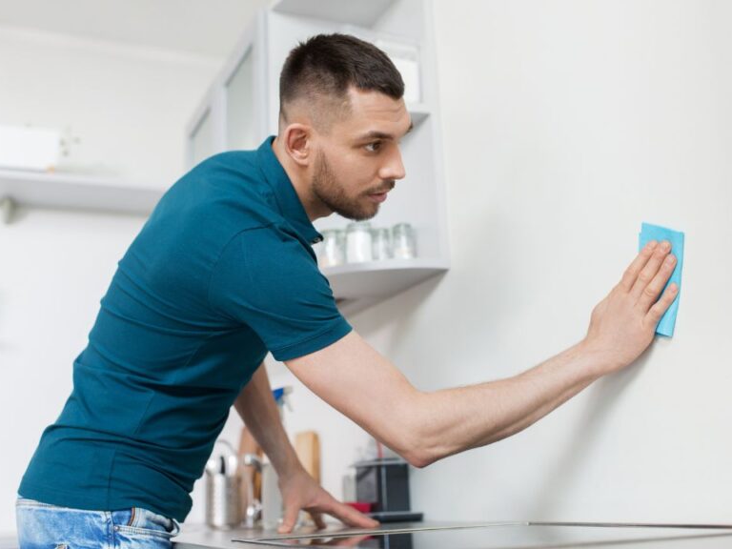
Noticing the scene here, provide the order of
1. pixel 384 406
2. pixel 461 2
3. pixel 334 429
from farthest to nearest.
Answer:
pixel 334 429, pixel 461 2, pixel 384 406

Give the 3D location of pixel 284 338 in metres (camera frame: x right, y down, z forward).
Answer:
(-0.10, 0.08, 1.09)

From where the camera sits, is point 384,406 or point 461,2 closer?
point 384,406

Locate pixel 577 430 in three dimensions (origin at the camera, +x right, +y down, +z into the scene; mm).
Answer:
(322, 238, 1340)

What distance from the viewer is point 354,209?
132 centimetres

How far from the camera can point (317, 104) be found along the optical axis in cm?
129

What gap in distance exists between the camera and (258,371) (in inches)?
66.0

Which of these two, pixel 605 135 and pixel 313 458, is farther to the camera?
pixel 313 458

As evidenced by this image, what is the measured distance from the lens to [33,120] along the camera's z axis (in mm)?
2864

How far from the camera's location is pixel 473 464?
163 cm

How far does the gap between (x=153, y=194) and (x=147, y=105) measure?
46 centimetres

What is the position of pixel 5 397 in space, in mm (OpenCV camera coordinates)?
(-1083, 371, 2655)

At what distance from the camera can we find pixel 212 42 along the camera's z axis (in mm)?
3039

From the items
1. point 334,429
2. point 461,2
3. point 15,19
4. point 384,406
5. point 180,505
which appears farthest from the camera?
point 15,19

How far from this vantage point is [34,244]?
277cm

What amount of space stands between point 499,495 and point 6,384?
5.68 ft

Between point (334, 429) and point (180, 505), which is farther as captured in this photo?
point (334, 429)

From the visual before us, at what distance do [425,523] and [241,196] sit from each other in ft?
2.47

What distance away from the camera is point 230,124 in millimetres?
2349

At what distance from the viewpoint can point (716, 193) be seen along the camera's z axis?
43.7 inches

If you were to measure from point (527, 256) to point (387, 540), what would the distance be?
57 cm

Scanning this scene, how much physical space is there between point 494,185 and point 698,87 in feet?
1.70

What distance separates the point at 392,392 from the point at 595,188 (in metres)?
0.49
